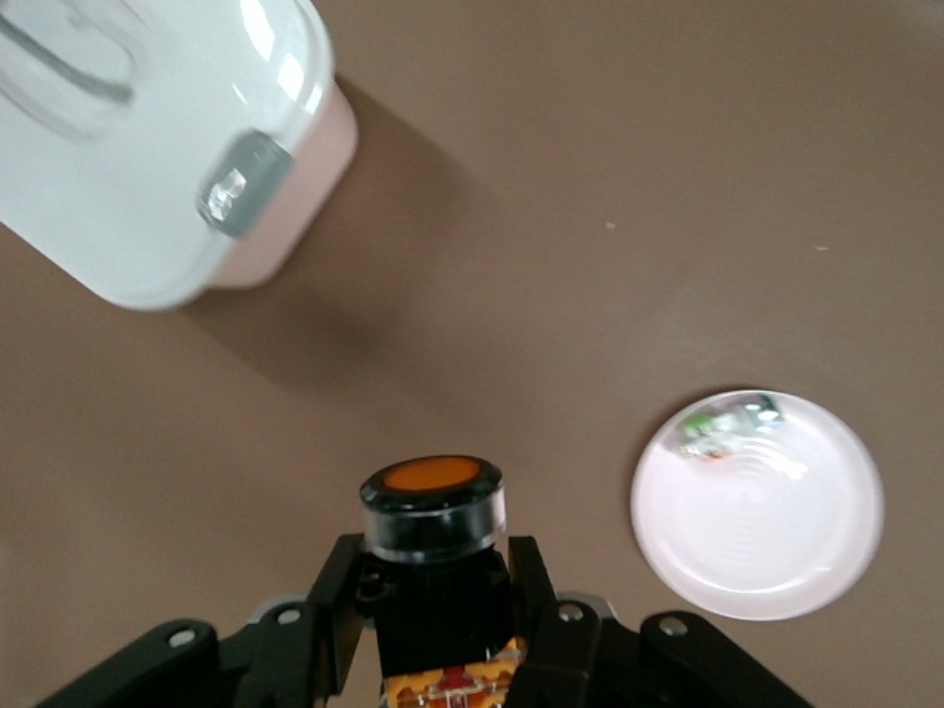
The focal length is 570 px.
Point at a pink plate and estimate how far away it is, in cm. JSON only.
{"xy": [766, 515], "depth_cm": 46.4}
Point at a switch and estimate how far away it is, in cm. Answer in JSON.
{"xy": [432, 509], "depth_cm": 12.7}
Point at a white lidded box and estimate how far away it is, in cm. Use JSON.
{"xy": [146, 161], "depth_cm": 36.4}
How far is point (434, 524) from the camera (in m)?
0.126
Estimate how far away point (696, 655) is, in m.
0.099
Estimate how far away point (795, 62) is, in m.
0.454
